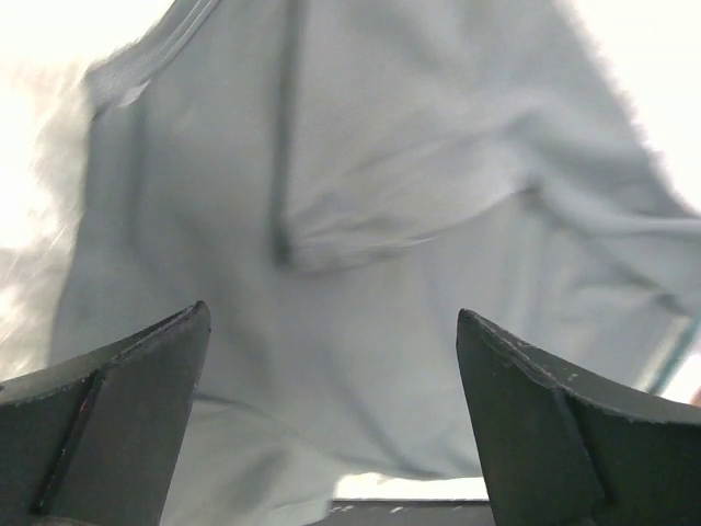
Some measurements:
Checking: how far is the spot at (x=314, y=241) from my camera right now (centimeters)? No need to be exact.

About 23 cm

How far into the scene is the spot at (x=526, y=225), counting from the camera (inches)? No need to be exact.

About 12 in

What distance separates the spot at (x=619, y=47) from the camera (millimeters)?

About 293 mm

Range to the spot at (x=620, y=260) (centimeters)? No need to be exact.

About 38 cm

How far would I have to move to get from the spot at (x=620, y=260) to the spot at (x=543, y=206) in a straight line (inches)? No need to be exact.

About 5 in

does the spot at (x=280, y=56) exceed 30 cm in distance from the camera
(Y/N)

N

